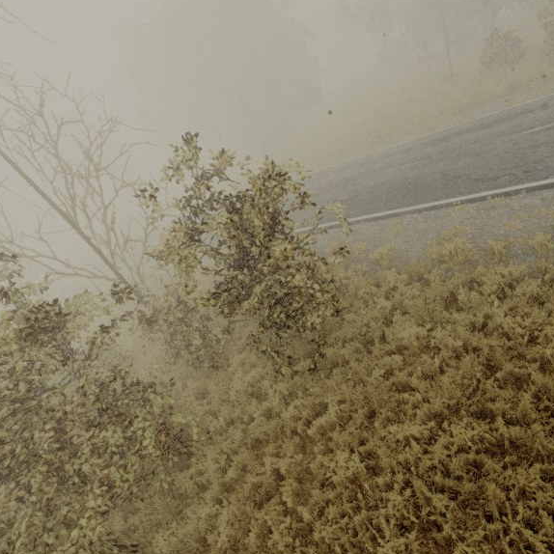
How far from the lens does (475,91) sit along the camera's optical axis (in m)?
16.9

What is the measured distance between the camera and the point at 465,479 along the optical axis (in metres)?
4.27

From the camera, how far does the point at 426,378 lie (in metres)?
6.12

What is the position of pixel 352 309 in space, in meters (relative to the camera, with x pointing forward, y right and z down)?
(8.20, 2.04, 0.86)

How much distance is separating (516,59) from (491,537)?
23.8m

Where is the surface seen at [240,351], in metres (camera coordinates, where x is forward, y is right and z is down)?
(9.57, -1.09, 2.29)

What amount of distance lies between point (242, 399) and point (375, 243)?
648 cm

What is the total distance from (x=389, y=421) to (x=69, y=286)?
28246 millimetres

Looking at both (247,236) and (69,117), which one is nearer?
(247,236)

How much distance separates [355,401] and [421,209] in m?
7.35

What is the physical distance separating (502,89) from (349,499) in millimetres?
19064

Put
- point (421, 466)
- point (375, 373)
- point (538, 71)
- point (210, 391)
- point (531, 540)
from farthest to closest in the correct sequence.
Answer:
point (538, 71) → point (210, 391) → point (375, 373) → point (421, 466) → point (531, 540)

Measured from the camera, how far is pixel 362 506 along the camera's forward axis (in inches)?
189

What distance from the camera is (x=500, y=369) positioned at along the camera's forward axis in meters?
5.59

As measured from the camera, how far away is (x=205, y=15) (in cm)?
2849

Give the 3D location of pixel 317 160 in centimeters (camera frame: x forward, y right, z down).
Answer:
(2157, 287, -822)

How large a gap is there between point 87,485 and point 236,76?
27812 mm

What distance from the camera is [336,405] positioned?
6.25 metres

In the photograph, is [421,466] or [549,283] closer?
[421,466]

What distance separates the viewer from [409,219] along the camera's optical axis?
1042 centimetres

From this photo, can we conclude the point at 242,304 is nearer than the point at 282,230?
No

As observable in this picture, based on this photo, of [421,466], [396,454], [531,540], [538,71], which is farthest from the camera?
[538,71]

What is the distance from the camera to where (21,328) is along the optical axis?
15.5 feet
